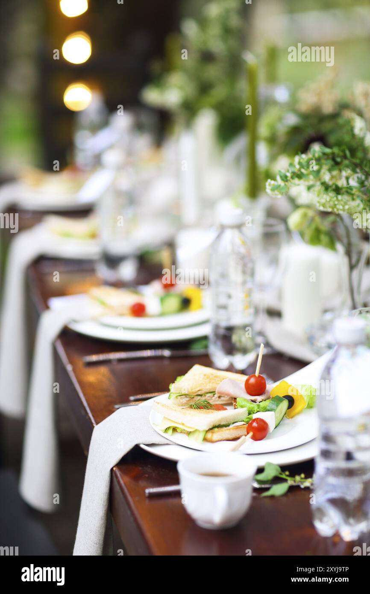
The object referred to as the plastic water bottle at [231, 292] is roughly 0.25 metres long.
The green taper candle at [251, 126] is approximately 0.02 metres in width.
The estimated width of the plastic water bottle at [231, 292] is 0.06 metres.
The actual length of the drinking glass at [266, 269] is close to 0.22 metres.
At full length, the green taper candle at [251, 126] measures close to 0.28 metres.
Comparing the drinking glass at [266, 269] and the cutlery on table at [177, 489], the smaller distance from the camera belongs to the cutlery on table.
